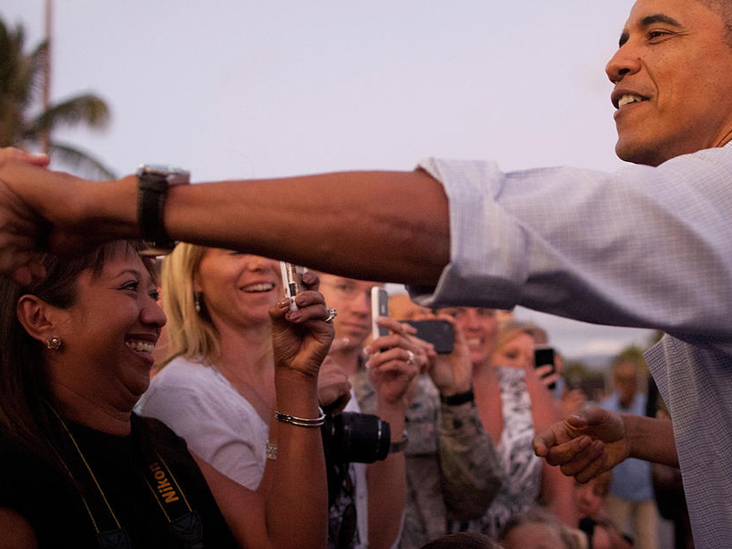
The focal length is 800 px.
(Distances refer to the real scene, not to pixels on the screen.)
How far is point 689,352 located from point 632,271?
2.07 feet

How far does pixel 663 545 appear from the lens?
6882mm

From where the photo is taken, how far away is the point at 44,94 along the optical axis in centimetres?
2184

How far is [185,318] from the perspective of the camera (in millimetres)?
3320

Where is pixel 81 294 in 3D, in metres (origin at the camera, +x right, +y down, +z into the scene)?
(-0.87, 0.06, 2.43)

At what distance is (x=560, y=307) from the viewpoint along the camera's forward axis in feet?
4.75

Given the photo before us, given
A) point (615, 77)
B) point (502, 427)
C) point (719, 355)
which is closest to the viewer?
point (719, 355)

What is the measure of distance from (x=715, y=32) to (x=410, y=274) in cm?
118

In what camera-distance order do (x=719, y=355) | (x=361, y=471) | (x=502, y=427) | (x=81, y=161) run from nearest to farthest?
1. (x=719, y=355)
2. (x=361, y=471)
3. (x=502, y=427)
4. (x=81, y=161)

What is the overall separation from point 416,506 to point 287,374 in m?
1.70

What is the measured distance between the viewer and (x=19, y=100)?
2153 cm

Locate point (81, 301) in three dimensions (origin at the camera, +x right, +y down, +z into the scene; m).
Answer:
(-0.87, 0.08, 2.43)

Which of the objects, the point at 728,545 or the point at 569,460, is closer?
the point at 728,545

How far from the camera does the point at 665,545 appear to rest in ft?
22.5

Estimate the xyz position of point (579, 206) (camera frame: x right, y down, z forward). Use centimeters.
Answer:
(37, -12, 139)

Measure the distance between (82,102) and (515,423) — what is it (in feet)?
66.0

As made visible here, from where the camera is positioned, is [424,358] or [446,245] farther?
[424,358]

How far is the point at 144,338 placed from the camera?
260cm

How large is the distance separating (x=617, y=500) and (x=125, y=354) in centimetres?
543

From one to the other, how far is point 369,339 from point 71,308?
1.88 m

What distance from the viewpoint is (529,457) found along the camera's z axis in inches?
170

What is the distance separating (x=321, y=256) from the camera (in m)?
1.39
